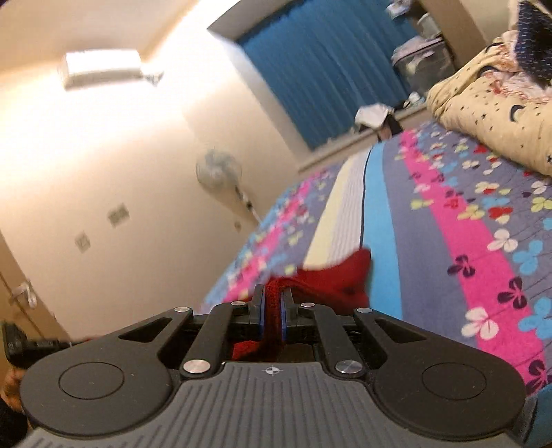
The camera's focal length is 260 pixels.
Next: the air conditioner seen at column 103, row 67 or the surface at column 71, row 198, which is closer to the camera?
The surface at column 71, row 198 is nearer.
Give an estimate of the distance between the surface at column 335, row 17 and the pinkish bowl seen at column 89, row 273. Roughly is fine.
This image doesn't seem to have a pinkish bowl in it.
